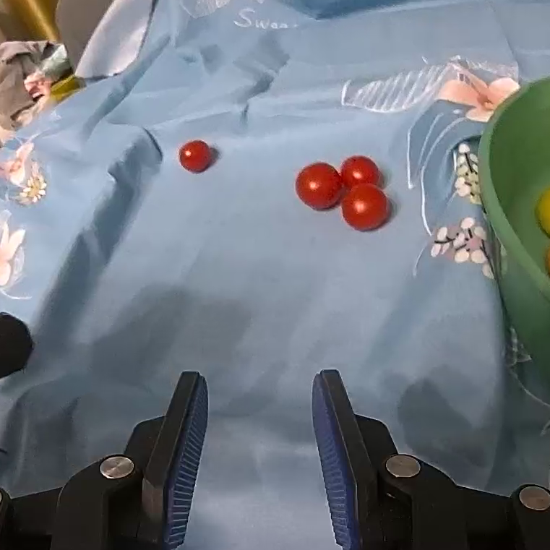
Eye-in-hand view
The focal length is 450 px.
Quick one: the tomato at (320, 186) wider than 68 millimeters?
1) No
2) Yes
1
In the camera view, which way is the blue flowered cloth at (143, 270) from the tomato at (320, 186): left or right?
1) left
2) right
1
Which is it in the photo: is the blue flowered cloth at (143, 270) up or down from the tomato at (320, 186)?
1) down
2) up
1
